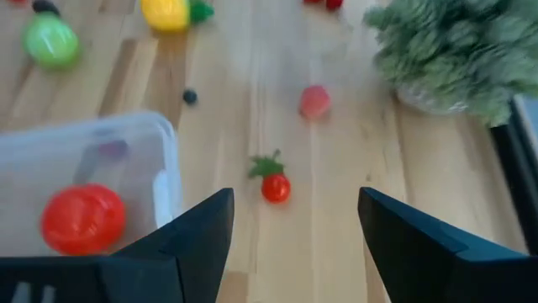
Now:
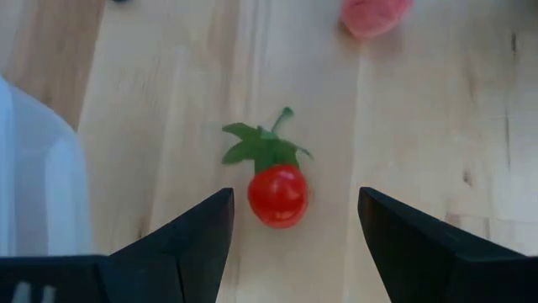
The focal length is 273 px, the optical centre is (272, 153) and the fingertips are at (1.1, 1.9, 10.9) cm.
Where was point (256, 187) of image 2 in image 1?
[265, 185]
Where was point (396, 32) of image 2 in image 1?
[327, 113]
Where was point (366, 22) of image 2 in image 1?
[312, 109]
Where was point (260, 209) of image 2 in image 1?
[267, 196]
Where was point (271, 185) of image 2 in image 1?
[273, 182]
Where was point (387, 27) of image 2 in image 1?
[321, 111]
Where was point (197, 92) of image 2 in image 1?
[231, 147]
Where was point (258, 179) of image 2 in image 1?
[266, 181]
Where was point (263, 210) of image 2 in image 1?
[269, 196]
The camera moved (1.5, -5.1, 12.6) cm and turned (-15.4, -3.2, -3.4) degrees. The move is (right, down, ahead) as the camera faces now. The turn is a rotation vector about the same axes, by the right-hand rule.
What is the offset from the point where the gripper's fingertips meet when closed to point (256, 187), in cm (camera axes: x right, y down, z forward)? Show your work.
Same point in image 1: (265, 185)
Lens distortion: small
With the camera's turn undone = (265, 185) rotated by (15.4, 3.2, 3.4) degrees = (281, 111)
Disparity in y = 111 − 187 = -76 px
Pixels from centre = 111 − 153 = -42 px
Depth = (focal length × move down − pixels from centre × move ahead) ÷ disparity = (273 × (-5.1) − (-42) × 12.6) ÷ (-76) = (-1392.3 − (-529.2)) ÷ (-76) = -863.1 ÷ (-76) = 11.4 cm
Right of the camera = (x − centre x) × depth ÷ focal length = (256 − 272) × 11.4 ÷ 273 = -0.7 cm
Down from the camera = (y − centre y) × depth ÷ focal length = (187 − 153) × 11.4 ÷ 273 = 1.4 cm
Offset = (right, down, depth) − fingertips = (-0.7, 1.4, 11.4) − (1.1, 1.9, 10.9) = (-1.8, -0.5, 0.5) cm
If I closed now, would that point be between the fingertips? maybe
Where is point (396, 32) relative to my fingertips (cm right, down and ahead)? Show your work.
Same point in image 1: (327, 113)
Lens distortion: small
With the camera's turn undone = (327, 113) rotated by (15.4, 3.2, 3.4) degrees = (353, 36)
Disparity in x = 353 − 396 = -43 px
Pixels from centre = 353 − 272 = 81 px
Depth = (focal length × move right − pixels from centre × move ahead) ÷ disparity = (273 × 1.5 − 81 × 12.6) ÷ (-43) = (409.5 − 1020.6) ÷ (-43) = -611.1 ÷ (-43) = 14.2 cm
Right of the camera = (x − centre x) × depth ÷ focal length = (396 − 272) × 14.2 ÷ 273 = 6.4 cm
Down from the camera = (y − centre y) × depth ÷ focal length = (32 − 153) × 14.2 ÷ 273 = -6.3 cm
Offset = (right, down, depth) − fingertips = (6.4, -6.3, 14.2) − (1.1, 1.9, 10.9) = (5.3, -8.2, 3.3) cm
If I closed now, would that point be between the fingertips? no
